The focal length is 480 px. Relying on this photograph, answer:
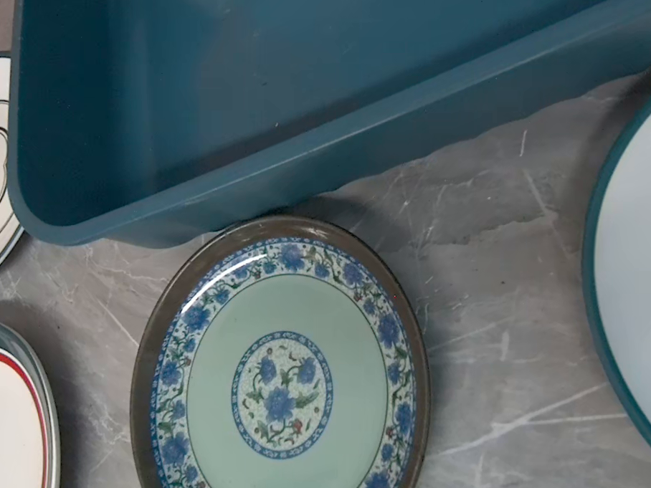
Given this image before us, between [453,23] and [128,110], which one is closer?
[453,23]

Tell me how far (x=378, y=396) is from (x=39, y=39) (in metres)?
0.250

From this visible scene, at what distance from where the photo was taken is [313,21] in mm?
270

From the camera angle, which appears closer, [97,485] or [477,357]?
[477,357]

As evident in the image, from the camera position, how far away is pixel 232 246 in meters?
0.248

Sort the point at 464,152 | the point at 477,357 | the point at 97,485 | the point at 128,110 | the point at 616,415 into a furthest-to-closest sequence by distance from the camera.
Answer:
the point at 128,110 > the point at 97,485 > the point at 464,152 > the point at 477,357 > the point at 616,415

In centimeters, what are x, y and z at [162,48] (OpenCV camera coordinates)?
(-10.3, -11.6, 31.4)

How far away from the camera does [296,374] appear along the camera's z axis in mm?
228

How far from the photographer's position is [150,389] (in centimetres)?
24.8

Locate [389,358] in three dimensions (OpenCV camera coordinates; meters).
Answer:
(0.028, 0.047, 0.208)

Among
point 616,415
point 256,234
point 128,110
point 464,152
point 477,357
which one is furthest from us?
point 128,110

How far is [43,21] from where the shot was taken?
275mm

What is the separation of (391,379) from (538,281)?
2.85 inches

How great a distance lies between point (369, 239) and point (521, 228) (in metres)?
0.069

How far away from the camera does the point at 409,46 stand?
243 millimetres

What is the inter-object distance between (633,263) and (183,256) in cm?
22.0

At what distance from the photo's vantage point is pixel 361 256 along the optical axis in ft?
0.707

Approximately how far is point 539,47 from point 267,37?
177 mm

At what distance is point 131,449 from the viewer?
0.237 meters

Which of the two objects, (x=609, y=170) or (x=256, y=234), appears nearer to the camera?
(x=609, y=170)

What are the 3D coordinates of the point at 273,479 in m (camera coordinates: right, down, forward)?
(-0.023, 0.100, 0.220)

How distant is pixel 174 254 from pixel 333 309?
0.349 ft

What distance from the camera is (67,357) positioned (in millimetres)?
297
